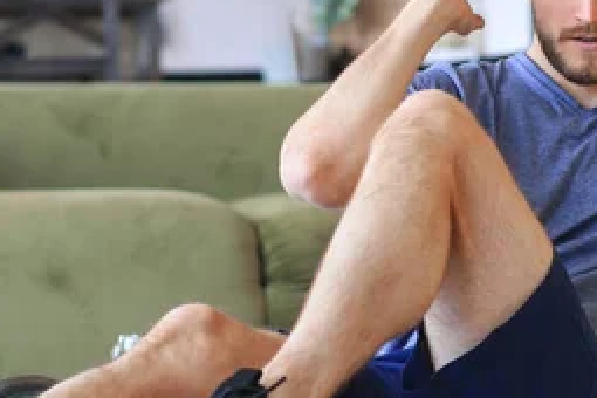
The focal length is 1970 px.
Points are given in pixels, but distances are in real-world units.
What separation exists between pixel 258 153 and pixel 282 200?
0.29m

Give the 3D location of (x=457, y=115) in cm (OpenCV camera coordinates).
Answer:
(15, -8, 180)

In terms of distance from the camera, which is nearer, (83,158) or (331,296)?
(331,296)

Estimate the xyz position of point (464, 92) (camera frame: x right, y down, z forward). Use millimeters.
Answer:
(177, -113, 2098)

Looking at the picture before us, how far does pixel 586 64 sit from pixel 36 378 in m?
0.83

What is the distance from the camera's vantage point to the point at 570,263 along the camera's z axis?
6.71 ft

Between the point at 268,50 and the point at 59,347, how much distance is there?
5.43m

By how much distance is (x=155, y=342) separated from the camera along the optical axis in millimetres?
1865

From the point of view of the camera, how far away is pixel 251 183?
4.35 meters

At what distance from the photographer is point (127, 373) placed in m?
1.82

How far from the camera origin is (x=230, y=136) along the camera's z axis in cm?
437

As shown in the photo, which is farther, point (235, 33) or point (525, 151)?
point (235, 33)

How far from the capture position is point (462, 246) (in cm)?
179

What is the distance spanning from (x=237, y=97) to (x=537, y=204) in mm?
2378

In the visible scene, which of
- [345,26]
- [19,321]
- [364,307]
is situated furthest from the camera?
[345,26]

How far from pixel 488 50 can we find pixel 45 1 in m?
2.75

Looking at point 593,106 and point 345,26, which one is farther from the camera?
point 345,26

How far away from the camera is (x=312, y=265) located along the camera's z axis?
12.7 feet

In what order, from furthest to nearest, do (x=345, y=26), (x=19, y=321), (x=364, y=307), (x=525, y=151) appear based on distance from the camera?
(x=345, y=26), (x=19, y=321), (x=525, y=151), (x=364, y=307)

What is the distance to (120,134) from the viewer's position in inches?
170

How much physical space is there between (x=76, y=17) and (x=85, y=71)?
23 cm

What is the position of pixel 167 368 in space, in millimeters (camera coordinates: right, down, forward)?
(-122, 158, 1845)

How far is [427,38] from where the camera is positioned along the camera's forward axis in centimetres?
205
